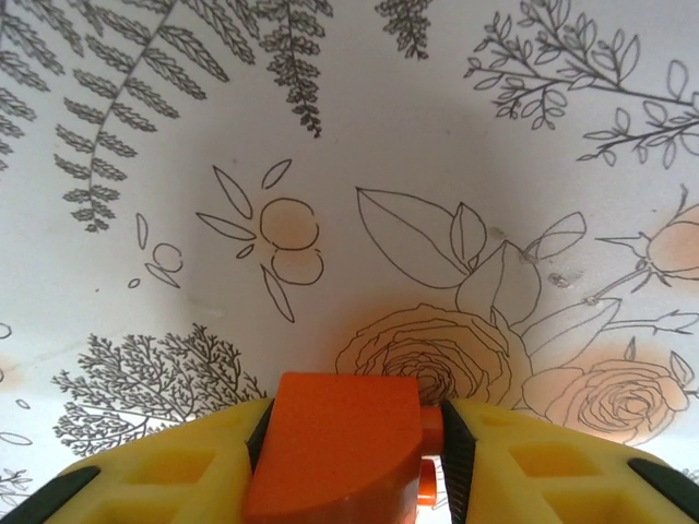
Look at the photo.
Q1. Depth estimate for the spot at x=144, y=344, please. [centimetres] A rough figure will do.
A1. 9 centimetres

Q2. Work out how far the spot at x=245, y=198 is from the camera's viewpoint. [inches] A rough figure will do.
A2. 3 inches

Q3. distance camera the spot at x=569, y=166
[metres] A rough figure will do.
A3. 0.07 metres

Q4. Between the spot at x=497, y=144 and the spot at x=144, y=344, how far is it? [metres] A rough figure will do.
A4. 0.08 metres

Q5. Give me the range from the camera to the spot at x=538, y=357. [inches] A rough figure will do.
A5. 3 inches

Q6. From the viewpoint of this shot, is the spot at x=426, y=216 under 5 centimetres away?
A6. no

